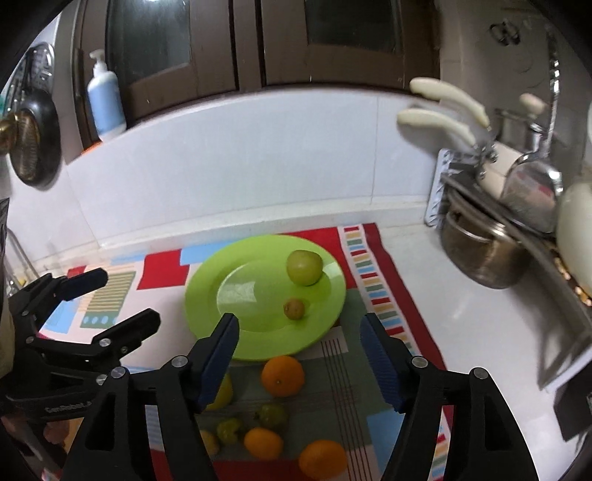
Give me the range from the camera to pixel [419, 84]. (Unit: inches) ~8.6 inches
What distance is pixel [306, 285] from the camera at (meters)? ~0.307 meters
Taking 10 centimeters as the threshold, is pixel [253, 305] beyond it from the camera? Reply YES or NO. YES
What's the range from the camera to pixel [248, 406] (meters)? ~0.192 meters
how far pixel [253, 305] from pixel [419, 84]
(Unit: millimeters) ~389 millimeters
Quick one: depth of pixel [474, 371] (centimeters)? ~6.1 centimeters
